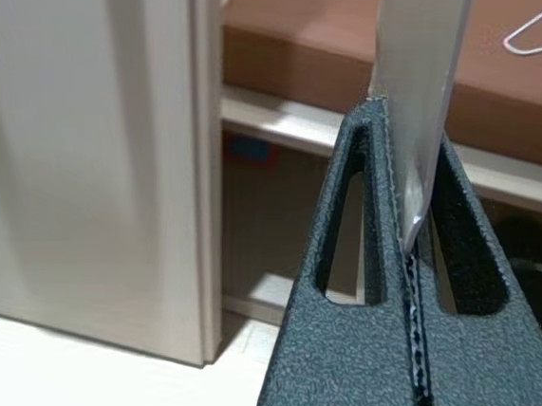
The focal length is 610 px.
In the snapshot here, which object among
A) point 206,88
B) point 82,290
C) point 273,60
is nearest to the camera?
point 206,88

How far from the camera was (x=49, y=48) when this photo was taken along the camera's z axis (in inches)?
23.21

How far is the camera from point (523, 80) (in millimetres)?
659

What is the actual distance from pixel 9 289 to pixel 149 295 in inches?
9.07

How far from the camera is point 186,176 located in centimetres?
67.0

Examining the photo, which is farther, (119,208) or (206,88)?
(119,208)

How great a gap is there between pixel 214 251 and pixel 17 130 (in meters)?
0.26

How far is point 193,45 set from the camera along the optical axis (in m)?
0.55

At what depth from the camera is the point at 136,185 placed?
702 millimetres

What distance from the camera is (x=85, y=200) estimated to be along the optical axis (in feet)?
2.45

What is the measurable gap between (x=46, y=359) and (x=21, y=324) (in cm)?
7.5

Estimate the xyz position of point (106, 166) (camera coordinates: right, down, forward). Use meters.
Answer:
(-0.177, -0.042, 0.693)

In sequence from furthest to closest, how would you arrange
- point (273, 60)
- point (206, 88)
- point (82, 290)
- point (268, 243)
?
point (268, 243), point (82, 290), point (273, 60), point (206, 88)

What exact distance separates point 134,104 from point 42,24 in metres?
0.11

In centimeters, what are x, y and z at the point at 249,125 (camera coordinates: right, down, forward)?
(-2.4, -9.2, 72.6)

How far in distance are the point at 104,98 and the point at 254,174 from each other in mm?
554

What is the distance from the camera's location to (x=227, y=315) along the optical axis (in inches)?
40.95

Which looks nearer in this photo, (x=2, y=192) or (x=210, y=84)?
(x=210, y=84)

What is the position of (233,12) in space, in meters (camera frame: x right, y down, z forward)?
(-0.042, -0.226, 0.718)

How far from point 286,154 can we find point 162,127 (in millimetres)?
579

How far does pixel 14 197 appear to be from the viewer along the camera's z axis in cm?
77.7

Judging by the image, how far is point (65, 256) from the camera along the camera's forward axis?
846 mm
